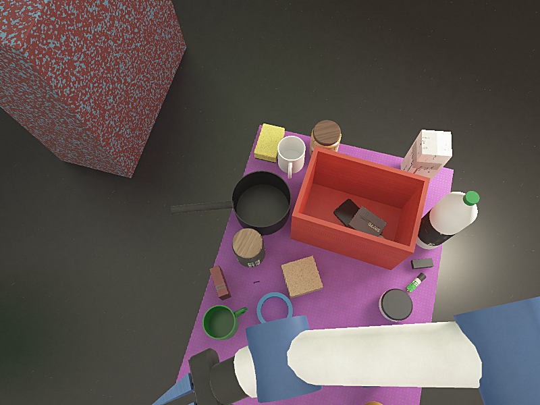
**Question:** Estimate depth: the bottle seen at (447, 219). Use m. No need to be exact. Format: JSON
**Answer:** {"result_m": 1.0}

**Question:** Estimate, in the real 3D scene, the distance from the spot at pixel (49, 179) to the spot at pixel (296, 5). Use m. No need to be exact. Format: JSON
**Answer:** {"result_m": 1.7}

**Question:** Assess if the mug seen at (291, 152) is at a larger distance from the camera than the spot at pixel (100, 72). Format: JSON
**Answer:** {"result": false}

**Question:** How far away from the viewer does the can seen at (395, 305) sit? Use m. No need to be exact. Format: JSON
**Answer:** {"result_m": 1.1}

